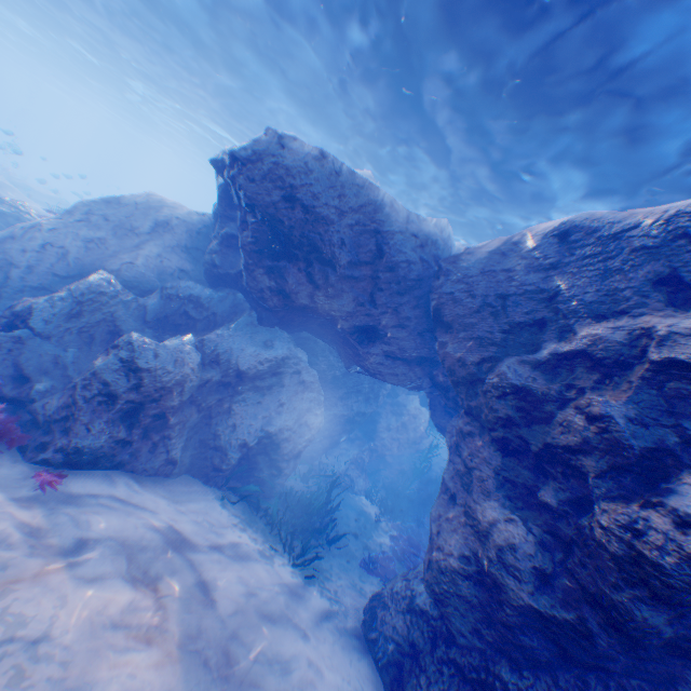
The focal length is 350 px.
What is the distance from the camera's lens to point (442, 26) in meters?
7.81

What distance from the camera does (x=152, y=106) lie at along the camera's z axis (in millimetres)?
30438

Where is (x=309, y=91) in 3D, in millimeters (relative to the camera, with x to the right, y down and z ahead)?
(-1429, -10044, 13648)

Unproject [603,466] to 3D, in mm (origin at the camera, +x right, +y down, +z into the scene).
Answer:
(2990, 1410, 4012)

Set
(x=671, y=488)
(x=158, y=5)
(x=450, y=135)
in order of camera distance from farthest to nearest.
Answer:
(x=158, y=5)
(x=450, y=135)
(x=671, y=488)

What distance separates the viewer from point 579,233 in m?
5.54

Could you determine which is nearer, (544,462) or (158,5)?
(544,462)

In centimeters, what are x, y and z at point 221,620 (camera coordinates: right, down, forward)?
(-161, 359, 451)

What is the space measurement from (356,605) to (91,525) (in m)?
5.51

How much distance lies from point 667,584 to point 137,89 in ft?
126

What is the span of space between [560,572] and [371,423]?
10582mm

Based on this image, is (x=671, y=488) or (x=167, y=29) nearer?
(x=671, y=488)

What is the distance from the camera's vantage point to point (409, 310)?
7656 mm

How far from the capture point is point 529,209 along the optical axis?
526 inches

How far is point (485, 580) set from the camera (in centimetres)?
484

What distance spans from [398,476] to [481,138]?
14.0 m

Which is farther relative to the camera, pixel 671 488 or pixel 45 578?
pixel 45 578

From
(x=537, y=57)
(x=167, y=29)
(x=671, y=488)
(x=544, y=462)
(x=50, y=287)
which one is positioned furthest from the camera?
(x=167, y=29)

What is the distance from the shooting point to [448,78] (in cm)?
917

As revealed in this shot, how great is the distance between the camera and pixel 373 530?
1154cm

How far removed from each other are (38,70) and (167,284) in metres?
63.4

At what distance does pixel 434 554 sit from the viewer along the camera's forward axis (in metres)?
5.62

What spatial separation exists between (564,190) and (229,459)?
12.7 m
